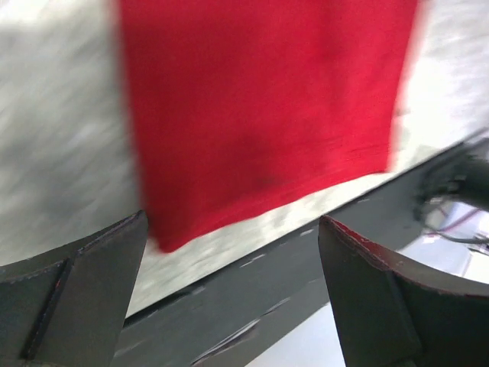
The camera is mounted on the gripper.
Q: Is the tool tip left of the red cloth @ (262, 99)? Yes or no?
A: Yes.
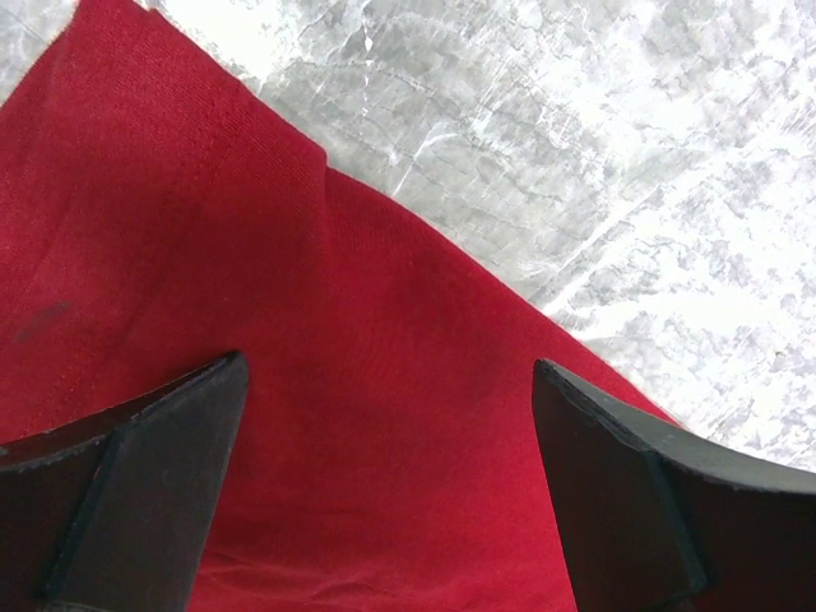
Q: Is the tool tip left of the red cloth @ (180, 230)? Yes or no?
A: No.
